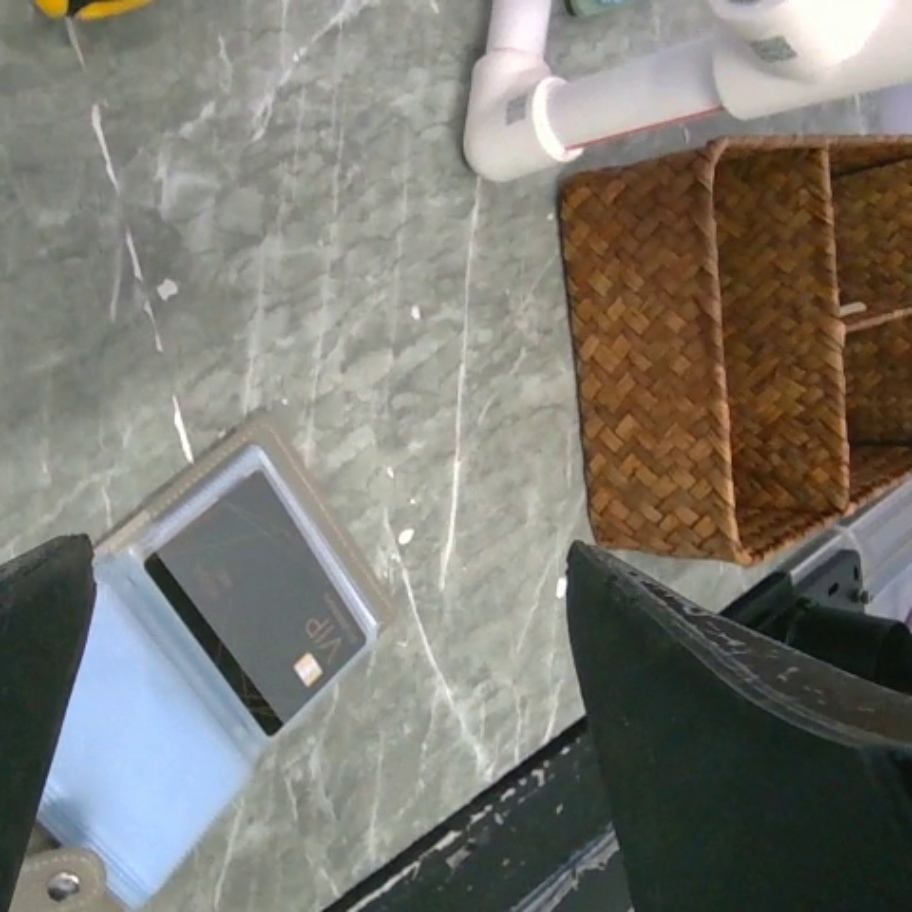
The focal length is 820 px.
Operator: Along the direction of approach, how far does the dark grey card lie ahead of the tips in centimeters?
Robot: about 7.2 cm
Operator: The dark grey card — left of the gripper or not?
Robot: yes
